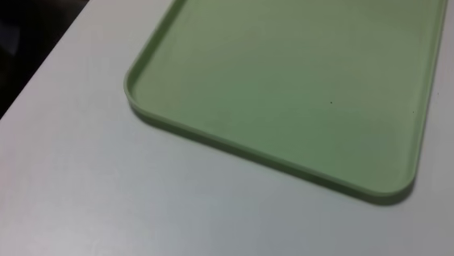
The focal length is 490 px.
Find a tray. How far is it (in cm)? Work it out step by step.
Pixel: (306, 76)
Endpoints: (148, 43), (430, 94)
Apparent size = sqrt((430 - 148)^2 + (94 - 43)^2) = 287 px
True size: about 26.4 cm
Depth = focal length * true size / apparent size = 490 * 26.4 / 287 = 45.1 cm
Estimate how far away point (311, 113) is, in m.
0.437
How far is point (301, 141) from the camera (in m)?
0.420
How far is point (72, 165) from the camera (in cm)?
38.7
